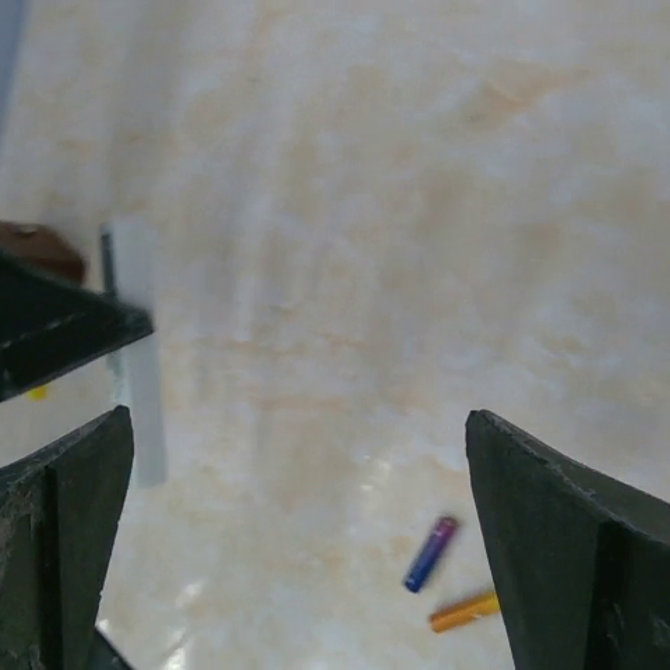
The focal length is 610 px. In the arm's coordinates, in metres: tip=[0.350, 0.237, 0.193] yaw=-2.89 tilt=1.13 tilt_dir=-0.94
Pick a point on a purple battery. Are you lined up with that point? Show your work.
Purple battery: at (447, 524)
Going straight down, the gripper lands at: (532, 420)
Error right in the picture ~ -0.045 m
Error up in the picture ~ -0.054 m
Picture right, in the arm's axes = (cos(yaw), sin(yaw)) = (cos(-2.89), sin(-2.89)) = (-0.969, -0.249)
Picture up, in the arm's axes = (-sin(yaw), cos(yaw)) = (0.249, -0.969)
Move = error right * picture right + error up * picture up = -0.045 * (-0.969, -0.249) + (-0.054) * (0.249, -0.969) = (0.030, 0.064) m
Goal = tip + move = (0.350, 0.237) + (0.030, 0.064) = (0.380, 0.301) m
Distance to move = sqrt(0.030**2 + 0.064**2) = 0.071 m
Lined up (within 0.02 m)? 0.071 >= 0.02, so no
